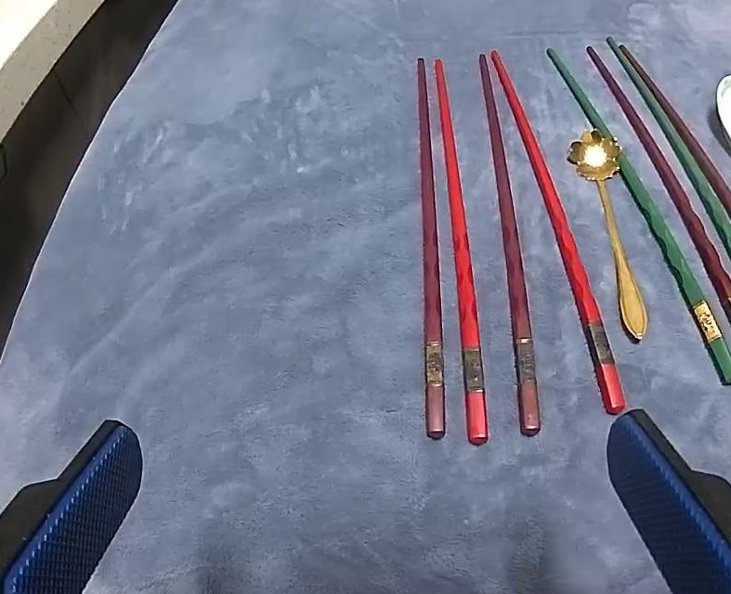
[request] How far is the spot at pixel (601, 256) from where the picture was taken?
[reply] 25.2 centimeters
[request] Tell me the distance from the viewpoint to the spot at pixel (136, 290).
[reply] 27.6 centimeters
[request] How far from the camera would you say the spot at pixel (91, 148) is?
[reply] 35.0 centimeters
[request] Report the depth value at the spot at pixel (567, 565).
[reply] 18.4 centimeters
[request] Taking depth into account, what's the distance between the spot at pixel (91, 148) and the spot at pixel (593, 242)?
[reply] 32.0 centimeters
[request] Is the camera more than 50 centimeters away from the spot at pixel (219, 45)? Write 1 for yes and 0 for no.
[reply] 0
